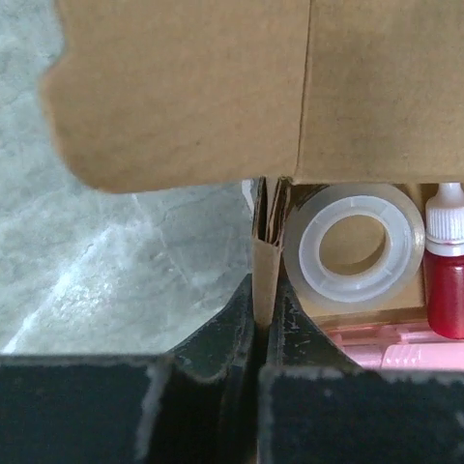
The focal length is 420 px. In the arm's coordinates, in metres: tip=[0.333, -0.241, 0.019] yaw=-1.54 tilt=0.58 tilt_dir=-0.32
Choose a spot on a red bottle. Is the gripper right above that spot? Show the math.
Red bottle: pixel (455, 253)
Where the gripper would land: (267, 275)
Offset right in the picture ~ 0.061 m
Offset up in the picture ~ 0.013 m
Picture right, in the arm's axes = (cos(yaw), sin(yaw)) = (cos(-1.54), sin(-1.54)) = (0.031, -1.000)
Picture up, in the arm's axes = (-sin(yaw), cos(yaw)) = (1.000, 0.031)
Move = offset right * picture right + offset up * picture up = 0.061 * (0.031, -1.000) + 0.013 * (1.000, 0.031) = (0.015, -0.061) m
Target = tip + move = (0.333, -0.241) + (0.015, -0.061) = (0.348, -0.302) m
Distance to move = sqrt(0.015**2 + (-0.061)**2) = 0.063 m
Lined up (within 0.02 m)? 0.063 >= 0.02, so no
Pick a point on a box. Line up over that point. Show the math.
Box: pixel (299, 92)
Where the gripper would land: (267, 275)
Offset right in the picture ~ -0.003 m
Offset up in the picture ~ 0.065 m
Picture right, in the arm's axes = (cos(yaw), sin(yaw)) = (cos(-1.54), sin(-1.54)) = (0.031, -1.000)
Picture up, in the arm's axes = (-sin(yaw), cos(yaw)) = (1.000, 0.031)
Move = offset right * picture right + offset up * picture up = -0.003 * (0.031, -1.000) + 0.065 * (1.000, 0.031) = (0.065, 0.005) m
Target = tip + move = (0.333, -0.241) + (0.065, 0.005) = (0.398, -0.236) m
Distance to move = sqrt(0.065**2 + 0.005**2) = 0.065 m
Lined up before moving (within 0.02 m)? 0.065 >= 0.02, so no
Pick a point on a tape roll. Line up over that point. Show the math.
Tape roll: pixel (347, 294)
Where the gripper would land: (267, 275)
Offset right in the picture ~ 0.027 m
Offset up in the picture ~ -0.004 m
Picture right, in the arm's axes = (cos(yaw), sin(yaw)) = (cos(-1.54), sin(-1.54)) = (0.031, -1.000)
Picture up, in the arm's axes = (-sin(yaw), cos(yaw)) = (1.000, 0.031)
Move = offset right * picture right + offset up * picture up = 0.027 * (0.031, -1.000) + (-0.004) * (1.000, 0.031) = (-0.003, -0.027) m
Target = tip + move = (0.333, -0.241) + (-0.003, -0.027) = (0.330, -0.268) m
Distance to move = sqrt((-0.003)**2 + (-0.027)**2) = 0.027 m
Lined up before moving (within 0.02 m)? 0.027 >= 0.02, so no
